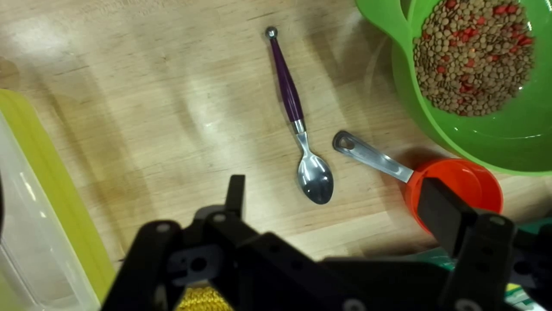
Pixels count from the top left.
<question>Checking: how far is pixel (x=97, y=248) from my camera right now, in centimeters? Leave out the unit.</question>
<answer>29.2</answer>
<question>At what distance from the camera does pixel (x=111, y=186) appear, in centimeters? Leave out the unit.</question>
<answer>30.9</answer>
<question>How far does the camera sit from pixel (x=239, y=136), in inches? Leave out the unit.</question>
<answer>11.9</answer>
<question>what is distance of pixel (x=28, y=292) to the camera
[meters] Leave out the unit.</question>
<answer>0.313</answer>
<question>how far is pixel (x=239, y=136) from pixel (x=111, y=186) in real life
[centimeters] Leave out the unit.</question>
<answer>13.5</answer>
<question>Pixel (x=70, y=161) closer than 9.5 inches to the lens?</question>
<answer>No.</answer>
